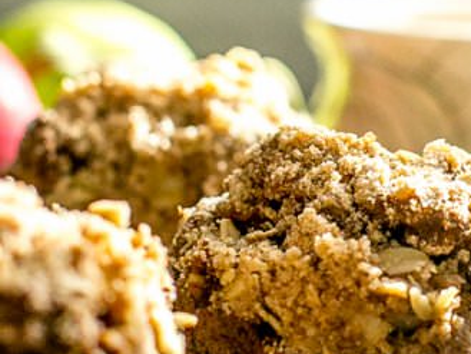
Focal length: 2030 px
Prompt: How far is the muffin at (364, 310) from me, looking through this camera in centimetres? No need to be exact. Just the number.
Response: 40

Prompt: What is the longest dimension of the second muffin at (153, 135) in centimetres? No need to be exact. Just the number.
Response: 7

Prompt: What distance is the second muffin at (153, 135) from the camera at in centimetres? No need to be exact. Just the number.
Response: 47

